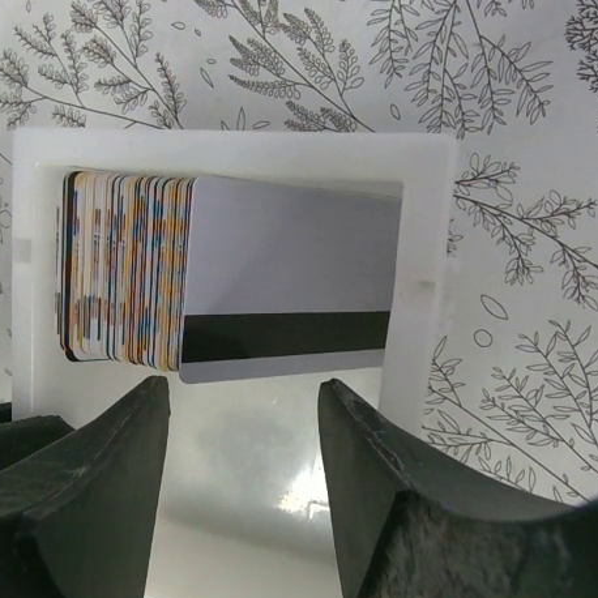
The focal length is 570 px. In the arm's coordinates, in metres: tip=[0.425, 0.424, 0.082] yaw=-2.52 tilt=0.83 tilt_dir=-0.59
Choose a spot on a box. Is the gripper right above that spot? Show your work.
Box: pixel (235, 150)
Spot straight below the gripper: (246, 386)
Error right in the picture ≈ 0.001 m
Error up in the picture ≈ 0.061 m
Picture right, in the arm's axes = (cos(yaw), sin(yaw)) = (cos(-2.52), sin(-2.52)) = (-0.813, -0.582)
Picture up, in the arm's axes = (-sin(yaw), cos(yaw)) = (0.582, -0.813)
Move = error right · picture right + error up · picture up = 0.001 · (-0.813, -0.582) + 0.061 · (0.582, -0.813) = (0.035, -0.050) m
New position = tip + move = (0.425, 0.424) + (0.035, -0.050) = (0.460, 0.374) m
Distance to move = √(0.035² + (-0.050)²) = 0.061 m
Lined up (within 0.02 m)? 0.061 ≥ 0.02, so no
